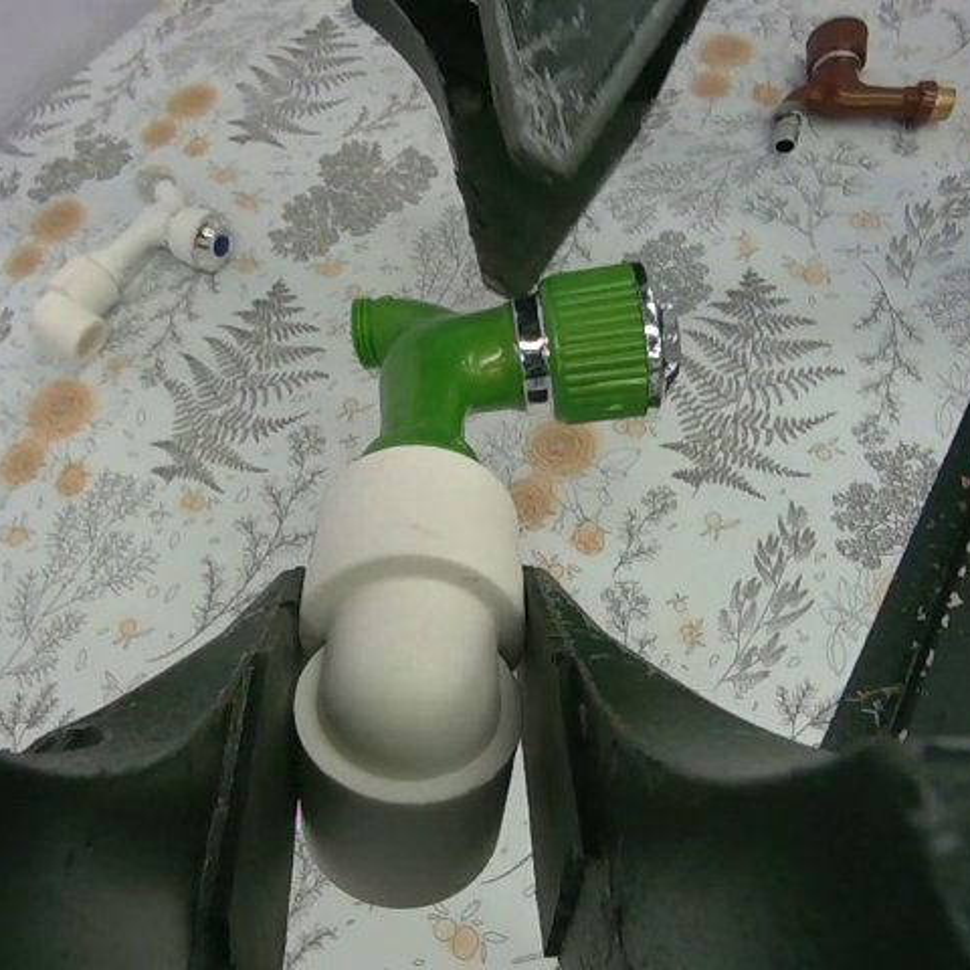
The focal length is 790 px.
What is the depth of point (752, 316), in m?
0.471
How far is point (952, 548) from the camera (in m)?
0.393
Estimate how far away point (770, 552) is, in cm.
40.3
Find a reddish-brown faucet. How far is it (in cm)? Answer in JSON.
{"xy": [835, 91], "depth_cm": 51.7}
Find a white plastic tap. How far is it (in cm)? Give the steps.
Pixel: (67, 322)
Edge pixels: (47, 347), (207, 211)
Size in pixels = √((207 − 47)² + (347 − 211)²) = 210 px
Physical size ≈ 13.3 cm
Depth = focal length × physical size ÷ size in pixels = 790 × 13.3 ÷ 210 = 50.0 cm
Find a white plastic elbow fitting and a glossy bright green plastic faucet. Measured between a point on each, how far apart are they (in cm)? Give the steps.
White plastic elbow fitting: pixel (413, 580), depth ≈ 11.7 cm
Glossy bright green plastic faucet: pixel (589, 344), depth ≈ 17.9 cm
Difference in the image plane ≈ 6.0 cm
Depth difference = 17.9 − 11.7 = 6.2 cm
Distance = √(difference in the image plane² + depth difference²) = √(6.0² + 6.2²) = 8.6 cm
